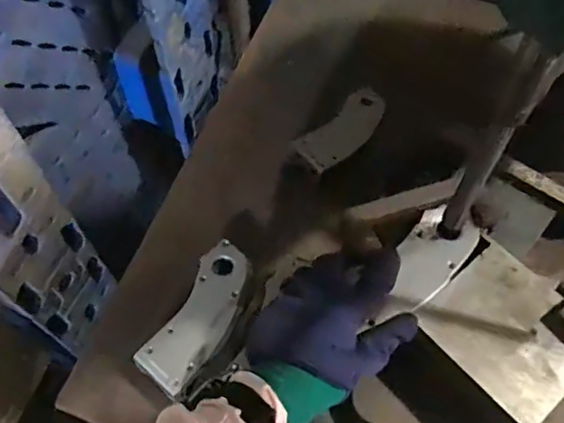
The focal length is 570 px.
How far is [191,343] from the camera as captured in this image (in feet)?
1.98

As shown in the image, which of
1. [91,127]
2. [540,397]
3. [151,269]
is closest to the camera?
[540,397]

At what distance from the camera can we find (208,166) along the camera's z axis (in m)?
0.76

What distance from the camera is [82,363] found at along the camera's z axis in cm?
63.7

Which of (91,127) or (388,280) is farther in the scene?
(91,127)

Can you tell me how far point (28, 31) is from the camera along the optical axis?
0.75 m

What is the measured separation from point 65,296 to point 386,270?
54.4 cm

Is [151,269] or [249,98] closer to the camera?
[151,269]

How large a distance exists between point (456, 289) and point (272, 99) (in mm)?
407

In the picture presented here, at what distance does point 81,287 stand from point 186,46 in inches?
16.70

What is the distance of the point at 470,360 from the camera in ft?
1.60

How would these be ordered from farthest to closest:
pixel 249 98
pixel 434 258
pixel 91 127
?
pixel 91 127, pixel 249 98, pixel 434 258

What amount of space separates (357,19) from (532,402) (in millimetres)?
597

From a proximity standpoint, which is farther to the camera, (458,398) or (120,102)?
(120,102)

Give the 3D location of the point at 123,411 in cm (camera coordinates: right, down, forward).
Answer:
(-18.0, 22.7, 63.5)

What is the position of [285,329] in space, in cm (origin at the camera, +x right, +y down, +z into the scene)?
(0.3, 9.6, 46.1)

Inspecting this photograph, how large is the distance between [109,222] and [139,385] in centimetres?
56.8

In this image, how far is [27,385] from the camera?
1.16m

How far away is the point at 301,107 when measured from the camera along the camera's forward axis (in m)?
0.82

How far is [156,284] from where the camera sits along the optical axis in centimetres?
68.3

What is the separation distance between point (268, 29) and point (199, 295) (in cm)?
41.9

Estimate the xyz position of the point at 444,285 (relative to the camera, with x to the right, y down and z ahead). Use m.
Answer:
(0.147, 0.068, 0.519)

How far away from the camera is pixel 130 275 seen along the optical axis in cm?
68.0
